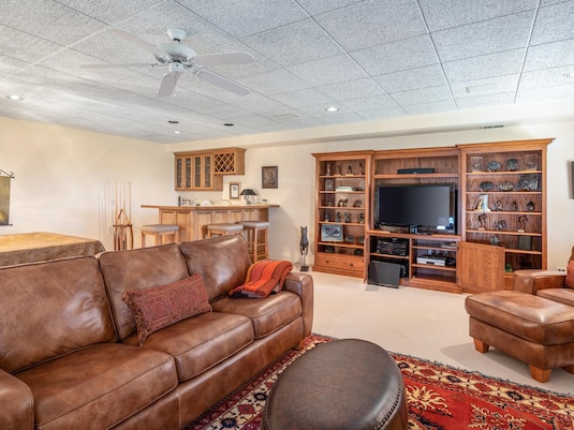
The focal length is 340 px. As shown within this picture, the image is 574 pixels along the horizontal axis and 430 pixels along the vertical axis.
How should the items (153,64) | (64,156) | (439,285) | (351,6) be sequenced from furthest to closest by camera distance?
(64,156)
(439,285)
(153,64)
(351,6)

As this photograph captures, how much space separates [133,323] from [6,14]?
223 centimetres

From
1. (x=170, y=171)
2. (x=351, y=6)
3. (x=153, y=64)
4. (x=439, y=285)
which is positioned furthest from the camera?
(x=170, y=171)

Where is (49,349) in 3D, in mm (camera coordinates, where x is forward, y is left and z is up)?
(1748, 1211, -685)

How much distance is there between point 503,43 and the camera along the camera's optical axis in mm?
2660

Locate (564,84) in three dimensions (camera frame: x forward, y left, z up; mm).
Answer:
(3583, -2875, 1354)

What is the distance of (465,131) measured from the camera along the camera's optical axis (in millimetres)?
5064

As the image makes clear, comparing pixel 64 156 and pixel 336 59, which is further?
pixel 64 156

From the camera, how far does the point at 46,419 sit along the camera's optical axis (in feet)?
4.20

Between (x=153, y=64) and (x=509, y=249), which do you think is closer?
(x=153, y=64)

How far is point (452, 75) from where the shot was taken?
336 cm

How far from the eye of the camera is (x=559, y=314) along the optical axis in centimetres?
250

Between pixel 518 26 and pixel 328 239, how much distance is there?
13.7ft

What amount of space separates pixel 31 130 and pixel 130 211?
219 centimetres

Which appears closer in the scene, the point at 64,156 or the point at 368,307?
the point at 368,307

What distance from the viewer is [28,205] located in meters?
5.51

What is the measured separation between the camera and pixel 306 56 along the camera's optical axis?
116 inches

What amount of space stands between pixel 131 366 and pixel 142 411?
21 centimetres

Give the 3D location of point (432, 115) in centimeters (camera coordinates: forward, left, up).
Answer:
(488, -206, 141)

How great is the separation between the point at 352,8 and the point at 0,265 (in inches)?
130

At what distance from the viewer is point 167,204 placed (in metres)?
7.88

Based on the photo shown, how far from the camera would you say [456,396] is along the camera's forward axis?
88.8 inches

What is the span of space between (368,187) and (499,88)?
90.3 inches
